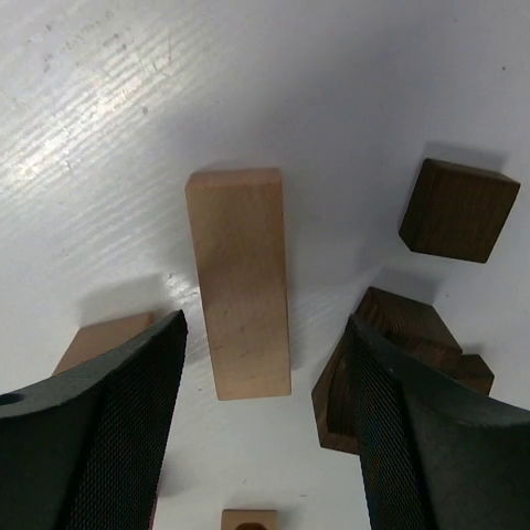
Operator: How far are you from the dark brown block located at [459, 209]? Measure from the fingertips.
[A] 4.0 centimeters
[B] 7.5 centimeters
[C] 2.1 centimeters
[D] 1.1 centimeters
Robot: B
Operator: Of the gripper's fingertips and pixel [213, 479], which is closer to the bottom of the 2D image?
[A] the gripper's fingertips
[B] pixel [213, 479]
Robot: B
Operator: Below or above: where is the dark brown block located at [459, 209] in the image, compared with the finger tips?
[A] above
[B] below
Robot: A
